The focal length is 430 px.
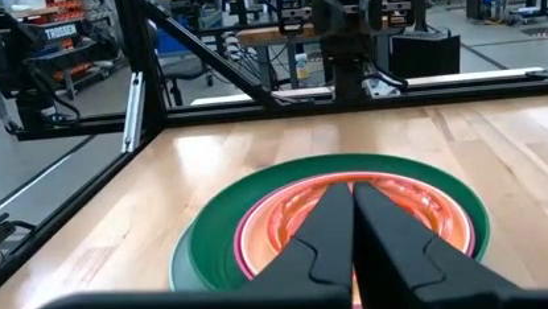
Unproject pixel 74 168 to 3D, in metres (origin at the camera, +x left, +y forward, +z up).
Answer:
(1.478, 3.302, -0.101)

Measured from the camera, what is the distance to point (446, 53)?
2.67m

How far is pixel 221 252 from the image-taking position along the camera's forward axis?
36.6cm

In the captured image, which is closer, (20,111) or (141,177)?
(141,177)

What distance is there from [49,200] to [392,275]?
3.16 m

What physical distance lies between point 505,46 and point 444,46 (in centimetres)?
194.0

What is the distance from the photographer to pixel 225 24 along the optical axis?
8.518ft

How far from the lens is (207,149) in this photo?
0.67 metres

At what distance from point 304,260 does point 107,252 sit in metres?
0.42

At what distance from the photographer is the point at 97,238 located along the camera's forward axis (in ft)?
1.57

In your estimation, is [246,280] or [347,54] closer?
[246,280]

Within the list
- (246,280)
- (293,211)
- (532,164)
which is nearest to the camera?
(246,280)

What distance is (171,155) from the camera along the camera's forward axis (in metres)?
0.67

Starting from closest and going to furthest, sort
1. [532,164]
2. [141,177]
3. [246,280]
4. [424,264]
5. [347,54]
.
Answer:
[424,264] → [246,280] → [532,164] → [141,177] → [347,54]

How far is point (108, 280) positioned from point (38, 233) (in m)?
0.15

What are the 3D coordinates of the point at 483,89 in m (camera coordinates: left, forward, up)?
(-0.366, 0.719, 0.114)

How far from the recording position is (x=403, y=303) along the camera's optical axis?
0.211ft

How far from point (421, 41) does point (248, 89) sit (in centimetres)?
219.6

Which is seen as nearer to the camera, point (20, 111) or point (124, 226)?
point (124, 226)

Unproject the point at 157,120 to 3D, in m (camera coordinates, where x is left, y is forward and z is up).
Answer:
(0.212, 0.803, 0.062)

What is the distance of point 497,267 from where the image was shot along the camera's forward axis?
0.34 metres

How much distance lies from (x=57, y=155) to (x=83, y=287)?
3.54 m

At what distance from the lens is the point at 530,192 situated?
430 millimetres
